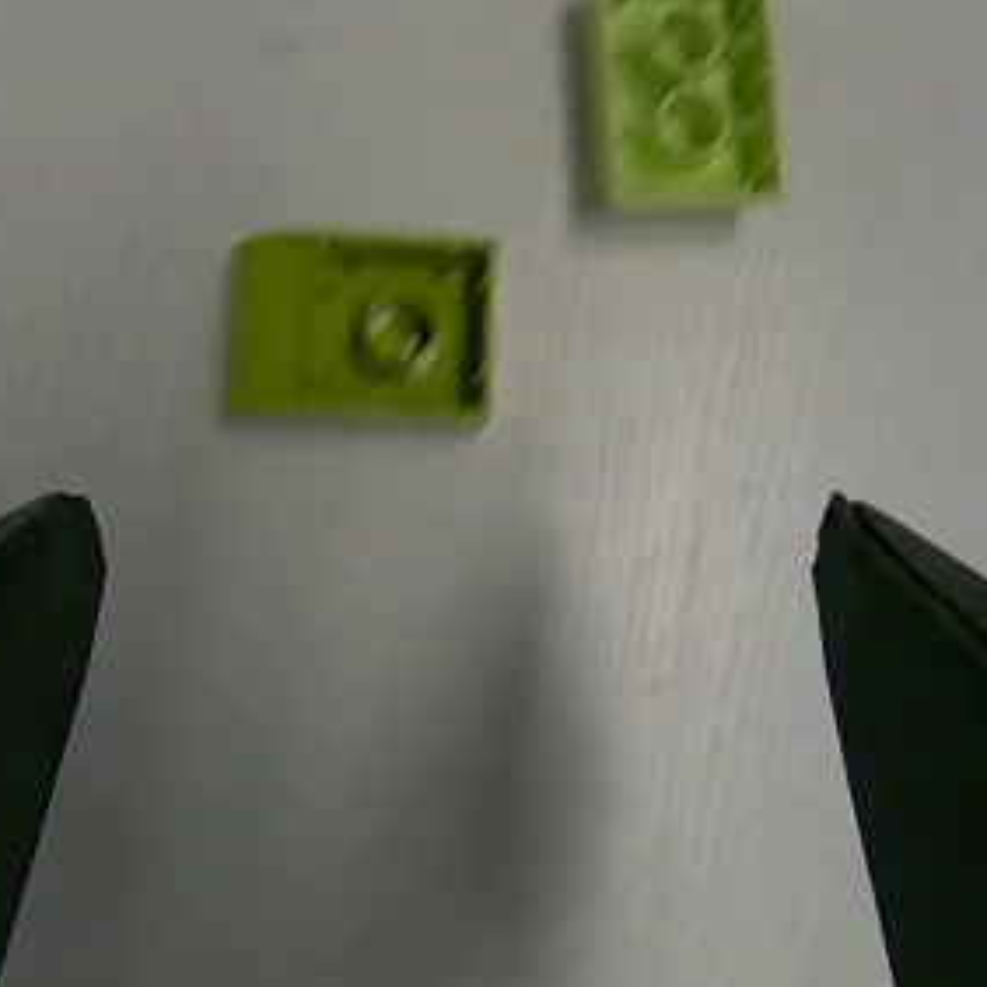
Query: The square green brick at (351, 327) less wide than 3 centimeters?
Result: No
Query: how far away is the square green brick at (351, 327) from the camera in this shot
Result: Approximately 0.235 meters.
